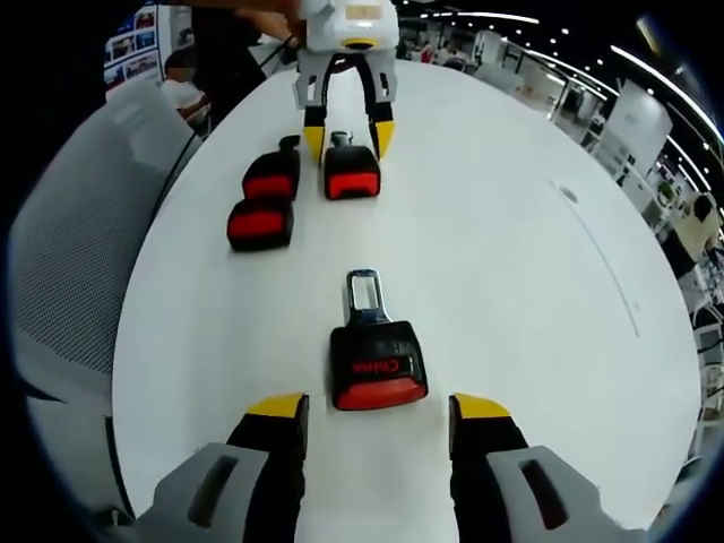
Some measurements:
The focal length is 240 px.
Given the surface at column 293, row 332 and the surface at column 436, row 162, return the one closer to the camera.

Between the surface at column 293, row 332 and the surface at column 436, row 162, the one more in the foreground is the surface at column 293, row 332.

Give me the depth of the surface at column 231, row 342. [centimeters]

The depth of the surface at column 231, row 342 is 14 centimetres.

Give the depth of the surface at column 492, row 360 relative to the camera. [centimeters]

In camera coordinates, the surface at column 492, row 360 has a depth of 15 centimetres.

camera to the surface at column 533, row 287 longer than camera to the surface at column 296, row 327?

yep

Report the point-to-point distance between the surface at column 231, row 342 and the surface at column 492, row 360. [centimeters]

From the surface at column 231, row 342 to the surface at column 492, row 360 it is 18 centimetres.

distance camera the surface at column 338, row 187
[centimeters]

In camera coordinates, the surface at column 338, row 187 has a depth of 20 centimetres.

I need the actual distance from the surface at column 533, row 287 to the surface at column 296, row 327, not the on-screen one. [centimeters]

Straight-line distance, the surface at column 533, row 287 to the surface at column 296, row 327: 20 centimetres.

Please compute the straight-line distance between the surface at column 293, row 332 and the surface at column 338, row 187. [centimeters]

The vector from the surface at column 293, row 332 to the surface at column 338, row 187 has a length of 13 centimetres.

